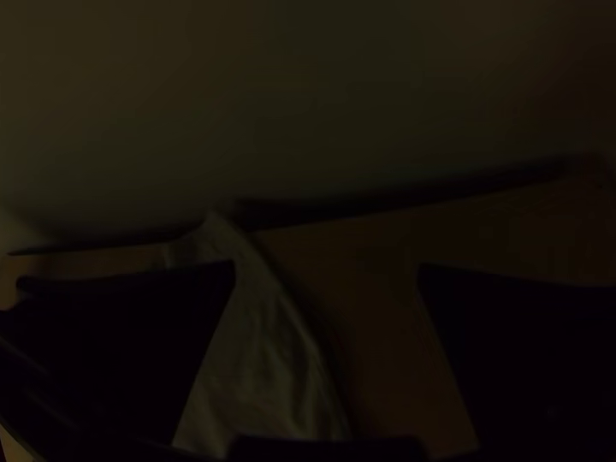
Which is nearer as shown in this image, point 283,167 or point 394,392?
point 394,392

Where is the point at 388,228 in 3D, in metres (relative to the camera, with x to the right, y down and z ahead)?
(0.074, -0.001, 0.263)

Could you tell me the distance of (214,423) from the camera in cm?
22.1

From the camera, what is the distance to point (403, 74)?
0.585ft

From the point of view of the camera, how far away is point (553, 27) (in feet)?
0.395

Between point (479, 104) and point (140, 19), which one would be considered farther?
point (479, 104)

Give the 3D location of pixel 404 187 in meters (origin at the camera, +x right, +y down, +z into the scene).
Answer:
(0.102, -0.045, 0.300)

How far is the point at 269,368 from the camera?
23.6cm

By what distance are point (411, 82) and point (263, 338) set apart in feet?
0.793

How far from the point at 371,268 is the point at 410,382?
0.106 m

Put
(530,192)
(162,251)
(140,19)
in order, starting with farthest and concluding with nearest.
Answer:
(162,251)
(530,192)
(140,19)

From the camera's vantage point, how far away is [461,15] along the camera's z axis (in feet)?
0.430

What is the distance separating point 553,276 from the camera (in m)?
0.199

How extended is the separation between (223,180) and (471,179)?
0.267 m

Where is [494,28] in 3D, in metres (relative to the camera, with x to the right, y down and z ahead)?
(0.127, -0.135, 0.135)

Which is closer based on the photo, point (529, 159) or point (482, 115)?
point (482, 115)

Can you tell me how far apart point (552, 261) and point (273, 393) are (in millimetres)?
278

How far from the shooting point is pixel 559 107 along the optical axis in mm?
192

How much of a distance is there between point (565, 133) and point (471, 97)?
0.533 feet

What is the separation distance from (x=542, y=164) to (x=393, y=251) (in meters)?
0.227

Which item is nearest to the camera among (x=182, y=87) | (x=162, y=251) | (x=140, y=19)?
(x=140, y=19)

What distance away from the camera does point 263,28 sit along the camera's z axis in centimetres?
14.5

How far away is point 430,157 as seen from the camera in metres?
0.259
